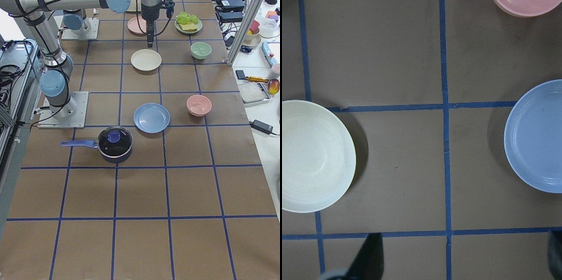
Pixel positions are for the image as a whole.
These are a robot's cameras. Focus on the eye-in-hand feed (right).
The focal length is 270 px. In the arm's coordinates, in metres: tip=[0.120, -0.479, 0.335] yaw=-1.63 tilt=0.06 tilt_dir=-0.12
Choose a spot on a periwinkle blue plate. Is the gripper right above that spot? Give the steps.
Periwinkle blue plate: pixel (560, 136)
Where the gripper would land: (450, 161)
Gap right in the picture ≈ 0.202 m
Gap up in the picture ≈ 0.042 m
Picture right, in the arm's axes = (cos(yaw), sin(yaw)) = (cos(-1.63), sin(-1.63)) = (-0.059, -0.998)
Picture up, in the arm's axes = (-sin(yaw), cos(yaw)) = (0.998, -0.059)
Move = gap right × picture right + gap up × picture up = 0.202 × (-0.059, -0.998) + 0.042 × (0.998, -0.059) = (0.030, -0.204) m
Goal = tip + move = (0.120, -0.479) + (0.030, -0.204) = (0.150, -0.683) m
Distance to move = √(0.030² + (-0.204)²) = 0.206 m
Lined up (within 0.02 m)? 0.206 ≥ 0.02, so no
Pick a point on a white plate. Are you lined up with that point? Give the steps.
White plate: pixel (303, 155)
Where the gripper would land: (450, 161)
Gap right in the picture ≈ -0.269 m
Gap up in the picture ≈ 0.018 m
Picture right, in the arm's axes = (cos(yaw), sin(yaw)) = (cos(-1.63), sin(-1.63)) = (-0.059, -0.998)
Picture up, in the arm's axes = (-sin(yaw), cos(yaw)) = (0.998, -0.059)
Move = gap right × picture right + gap up × picture up = -0.269 × (-0.059, -0.998) + 0.018 × (0.998, -0.059) = (0.034, 0.267) m
Goal = tip + move = (0.120, -0.479) + (0.034, 0.267) = (0.154, -0.212) m
Distance to move = √(0.034² + 0.267²) = 0.269 m
Lined up (within 0.02 m)? 0.269 ≥ 0.02, so no
